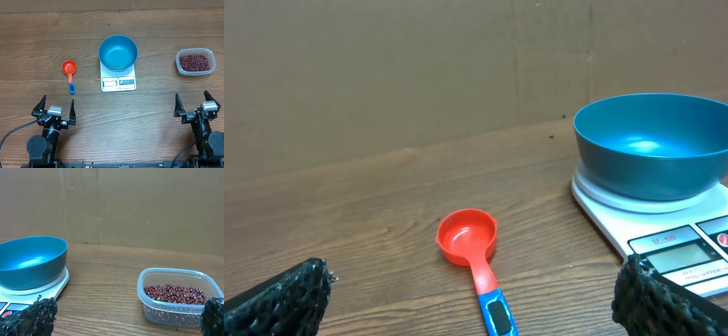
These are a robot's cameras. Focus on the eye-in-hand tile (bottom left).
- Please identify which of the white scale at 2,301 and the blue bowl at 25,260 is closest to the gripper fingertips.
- the white scale
